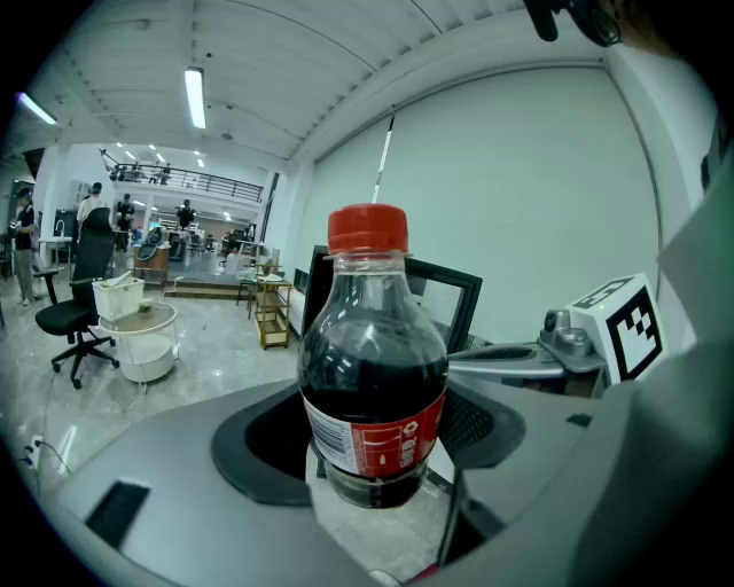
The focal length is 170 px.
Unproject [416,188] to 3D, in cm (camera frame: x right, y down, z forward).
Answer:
(32.1, -68.8, 102.8)

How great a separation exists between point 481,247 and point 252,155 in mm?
3978

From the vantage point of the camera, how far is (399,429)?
78 mm

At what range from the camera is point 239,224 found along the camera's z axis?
11.225ft

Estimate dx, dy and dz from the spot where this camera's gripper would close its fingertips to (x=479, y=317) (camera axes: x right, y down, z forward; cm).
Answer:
(54.5, 7.1, 66.0)

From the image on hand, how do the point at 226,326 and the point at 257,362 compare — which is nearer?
the point at 257,362

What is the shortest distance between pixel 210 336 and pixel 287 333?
86.4 centimetres

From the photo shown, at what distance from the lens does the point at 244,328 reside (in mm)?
1798

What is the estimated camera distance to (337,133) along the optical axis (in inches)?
67.26

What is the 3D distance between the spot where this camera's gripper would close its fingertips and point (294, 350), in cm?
183.4

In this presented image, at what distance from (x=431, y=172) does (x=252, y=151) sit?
3495 mm

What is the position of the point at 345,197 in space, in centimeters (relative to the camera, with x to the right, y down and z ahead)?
(-23.6, -98.2, 166.0)

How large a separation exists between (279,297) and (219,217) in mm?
3213

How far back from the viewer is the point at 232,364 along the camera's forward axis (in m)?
1.196

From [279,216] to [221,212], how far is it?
1.743 m

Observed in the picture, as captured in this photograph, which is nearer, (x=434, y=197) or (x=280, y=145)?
(x=434, y=197)

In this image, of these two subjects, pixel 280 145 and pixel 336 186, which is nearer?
pixel 336 186

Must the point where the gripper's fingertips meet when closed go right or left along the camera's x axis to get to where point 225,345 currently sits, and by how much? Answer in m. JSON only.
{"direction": "left", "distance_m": 1.425}

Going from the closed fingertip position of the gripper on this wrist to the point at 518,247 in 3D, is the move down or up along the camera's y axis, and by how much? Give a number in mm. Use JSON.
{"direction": "up", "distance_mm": 258}

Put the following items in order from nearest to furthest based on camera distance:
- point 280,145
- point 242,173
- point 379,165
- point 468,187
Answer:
point 468,187, point 379,165, point 280,145, point 242,173

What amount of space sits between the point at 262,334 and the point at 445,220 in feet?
5.960

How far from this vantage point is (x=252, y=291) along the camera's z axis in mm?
2368

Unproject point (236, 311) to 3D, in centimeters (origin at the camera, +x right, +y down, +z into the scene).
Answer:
(-190.9, 27.9, 215.5)

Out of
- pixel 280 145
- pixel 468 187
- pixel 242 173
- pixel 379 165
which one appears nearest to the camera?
pixel 468 187

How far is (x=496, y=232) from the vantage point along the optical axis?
27.62 inches

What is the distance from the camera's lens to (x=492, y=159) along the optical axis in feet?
2.168

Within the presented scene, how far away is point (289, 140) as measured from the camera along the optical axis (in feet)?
7.115
